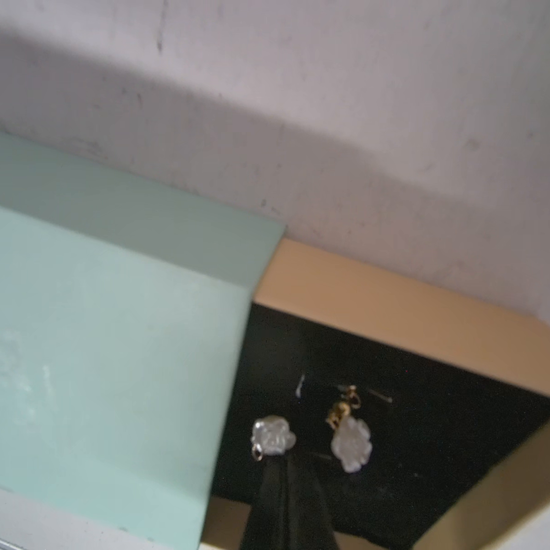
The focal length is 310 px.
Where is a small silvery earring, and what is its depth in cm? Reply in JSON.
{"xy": [272, 440], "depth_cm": 8.7}
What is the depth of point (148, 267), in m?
0.06
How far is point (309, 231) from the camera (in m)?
0.08
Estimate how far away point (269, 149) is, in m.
0.07
